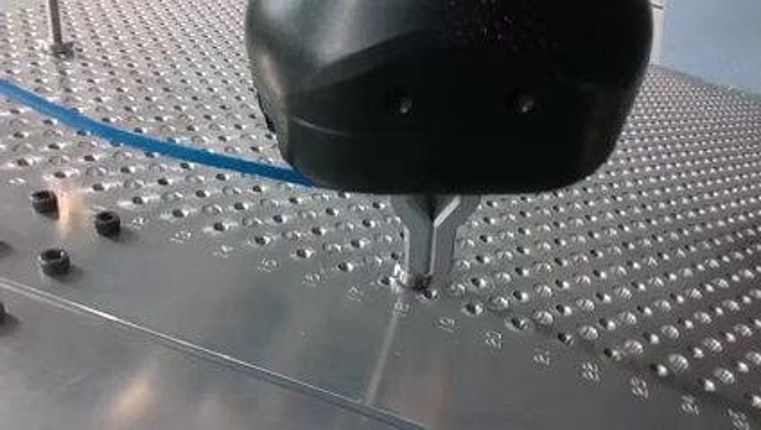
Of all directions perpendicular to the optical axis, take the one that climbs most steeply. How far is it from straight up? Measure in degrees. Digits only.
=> 32
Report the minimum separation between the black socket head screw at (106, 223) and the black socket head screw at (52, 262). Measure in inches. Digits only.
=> 0.8
